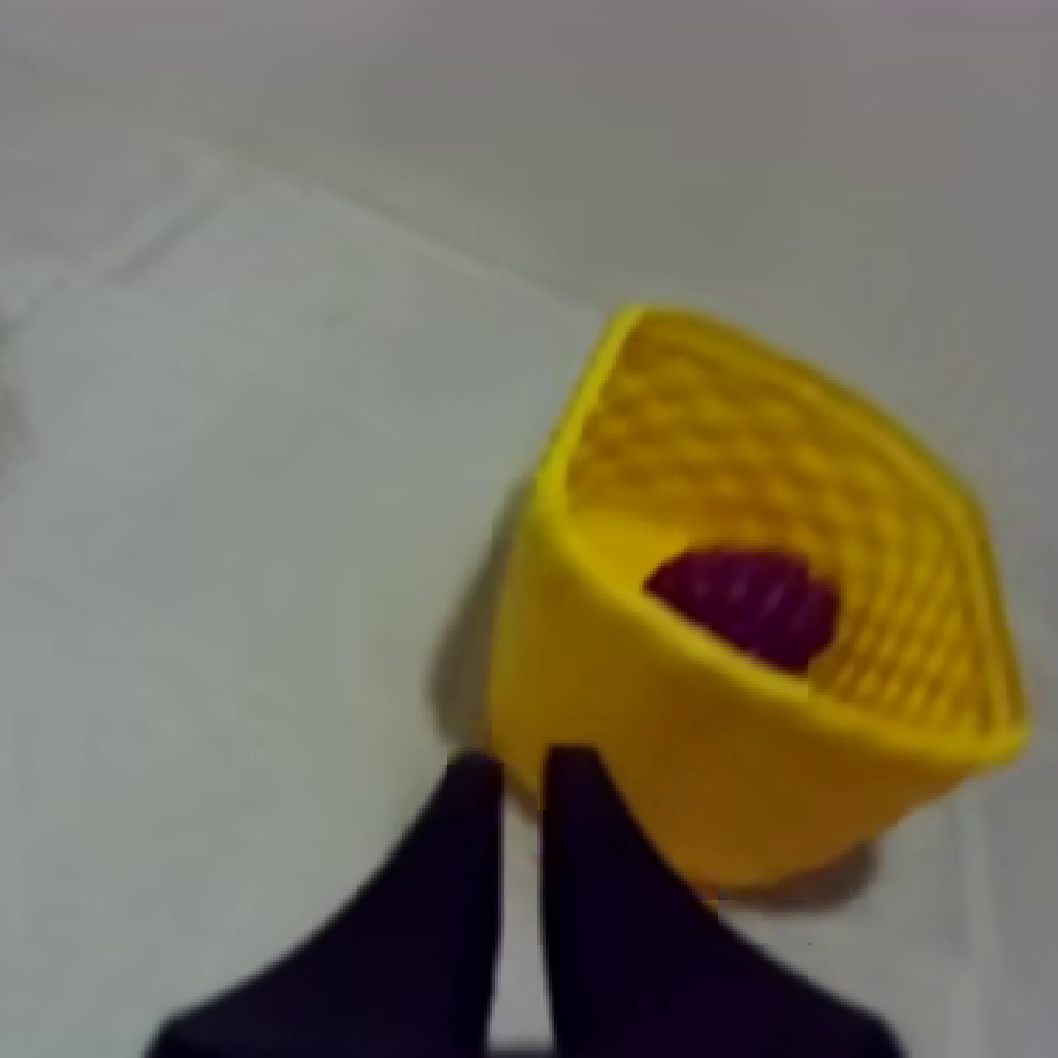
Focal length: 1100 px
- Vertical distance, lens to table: 11 inches.
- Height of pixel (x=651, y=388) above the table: 3 inches.
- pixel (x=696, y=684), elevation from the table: 4 inches.
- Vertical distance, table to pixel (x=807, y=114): 6 inches.
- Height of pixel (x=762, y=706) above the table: 4 inches.
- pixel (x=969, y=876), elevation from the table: 0 inches.
